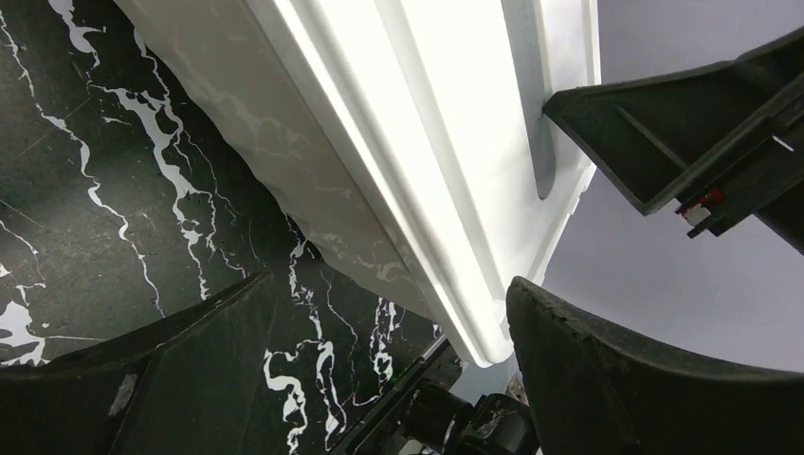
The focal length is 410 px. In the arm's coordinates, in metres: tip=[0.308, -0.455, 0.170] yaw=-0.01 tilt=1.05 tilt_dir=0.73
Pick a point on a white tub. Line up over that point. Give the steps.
White tub: at (284, 161)
Spot straight below the gripper: (189, 221)
Error right in the picture ~ 0.016 m
Error up in the picture ~ 0.037 m
Picture right, in the arm's axes = (cos(yaw), sin(yaw)) = (cos(-0.01), sin(-0.01)) = (1.000, -0.010)
Picture up, in the arm's axes = (-sin(yaw), cos(yaw)) = (0.010, 1.000)
Move = error right * picture right + error up * picture up = 0.016 * (1.000, -0.010) + 0.037 * (0.010, 1.000) = (0.016, 0.037) m
Target = tip + move = (0.308, -0.455) + (0.016, 0.037) = (0.324, -0.418) m
Distance to move = sqrt(0.016**2 + 0.037**2) = 0.040 m
Lined up before moving (within 0.02 m)? 0.040 >= 0.02, so no
